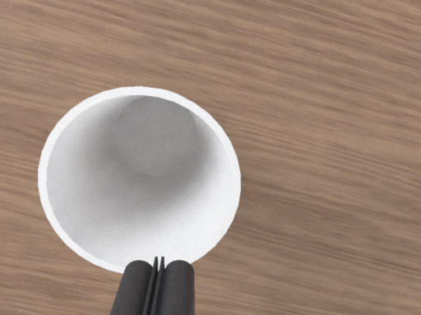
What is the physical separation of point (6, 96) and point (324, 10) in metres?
0.185

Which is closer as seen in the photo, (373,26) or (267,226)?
(373,26)

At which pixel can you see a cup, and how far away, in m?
(139, 178), 0.241 m

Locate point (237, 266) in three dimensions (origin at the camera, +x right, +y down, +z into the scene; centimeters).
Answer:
(1.8, 7.2, 27.4)

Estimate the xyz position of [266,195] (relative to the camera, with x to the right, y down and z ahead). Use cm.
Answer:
(3.5, 2.4, 26.1)

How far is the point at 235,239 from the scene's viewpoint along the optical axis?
0.881 ft

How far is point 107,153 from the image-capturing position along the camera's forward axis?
22.7cm

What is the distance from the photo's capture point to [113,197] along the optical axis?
21.0 cm

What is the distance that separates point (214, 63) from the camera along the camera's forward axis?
0.774ft

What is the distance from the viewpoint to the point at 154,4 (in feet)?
0.740

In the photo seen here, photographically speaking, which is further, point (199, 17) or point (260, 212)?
point (260, 212)

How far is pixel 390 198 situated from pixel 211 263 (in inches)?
4.81

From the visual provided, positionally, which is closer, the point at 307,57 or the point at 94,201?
the point at 94,201

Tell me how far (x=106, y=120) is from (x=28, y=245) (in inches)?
4.22

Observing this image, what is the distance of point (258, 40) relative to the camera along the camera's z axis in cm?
23.4

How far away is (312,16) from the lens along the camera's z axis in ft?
0.760

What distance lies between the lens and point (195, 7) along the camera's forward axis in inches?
8.94

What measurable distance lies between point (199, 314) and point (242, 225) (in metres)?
0.072
